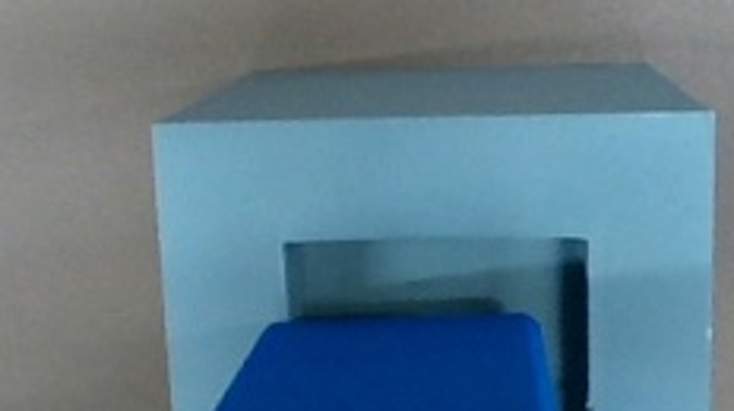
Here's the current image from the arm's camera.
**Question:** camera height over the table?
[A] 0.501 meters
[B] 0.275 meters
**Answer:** B

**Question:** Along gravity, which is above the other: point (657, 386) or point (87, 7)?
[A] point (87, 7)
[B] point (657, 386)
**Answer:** B

